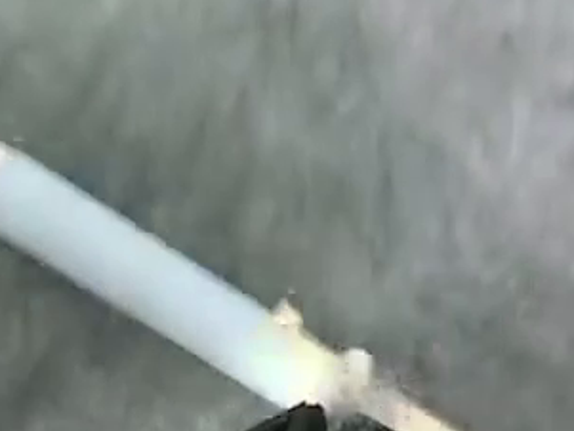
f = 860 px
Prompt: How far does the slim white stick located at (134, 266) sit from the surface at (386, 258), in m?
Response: roughly 0.040 m

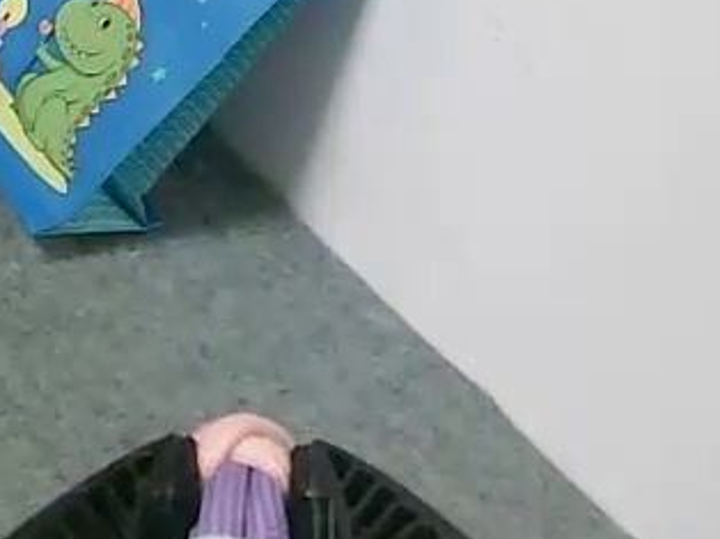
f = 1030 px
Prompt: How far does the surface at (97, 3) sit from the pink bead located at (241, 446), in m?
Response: roughly 0.488 m

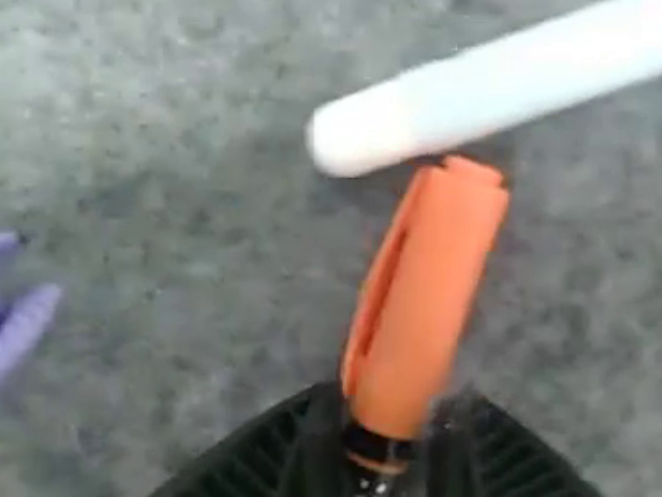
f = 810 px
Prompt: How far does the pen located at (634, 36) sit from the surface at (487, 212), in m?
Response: roughly 0.030 m

